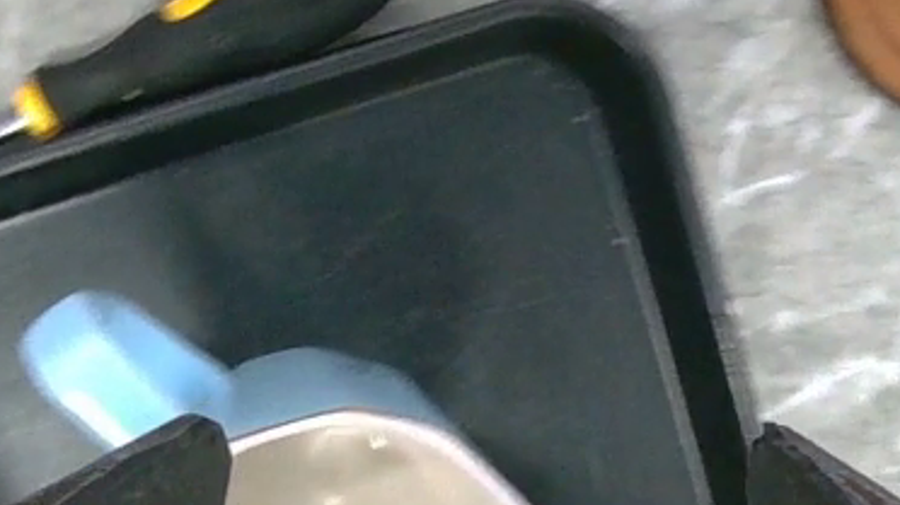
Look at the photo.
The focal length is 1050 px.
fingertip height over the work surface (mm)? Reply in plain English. The tool tip's height over the work surface is 160 mm.
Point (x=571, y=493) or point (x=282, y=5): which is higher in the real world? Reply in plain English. The one that's higher is point (x=282, y=5).
